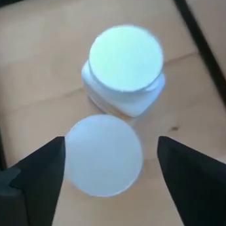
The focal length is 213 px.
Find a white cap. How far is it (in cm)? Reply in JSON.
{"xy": [104, 154], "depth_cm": 11.5}
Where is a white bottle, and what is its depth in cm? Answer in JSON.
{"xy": [125, 63], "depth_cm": 11.1}
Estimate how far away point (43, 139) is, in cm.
18.4
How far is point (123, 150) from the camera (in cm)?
11.5
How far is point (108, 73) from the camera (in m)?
0.110
